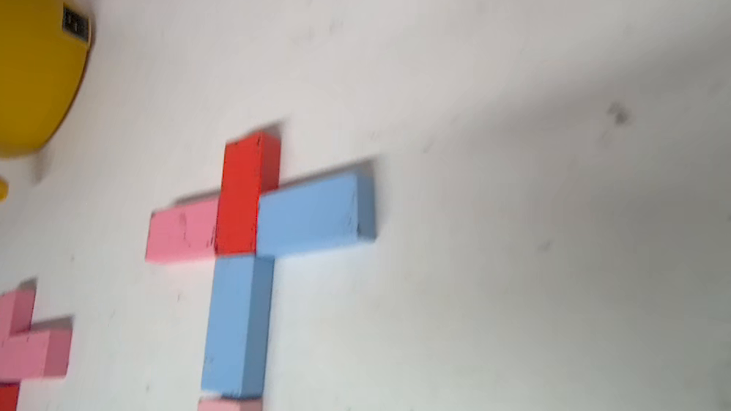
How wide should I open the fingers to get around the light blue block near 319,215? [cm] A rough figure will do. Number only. 3
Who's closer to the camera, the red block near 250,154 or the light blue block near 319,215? light blue block
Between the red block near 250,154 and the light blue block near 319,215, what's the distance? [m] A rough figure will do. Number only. 0.06
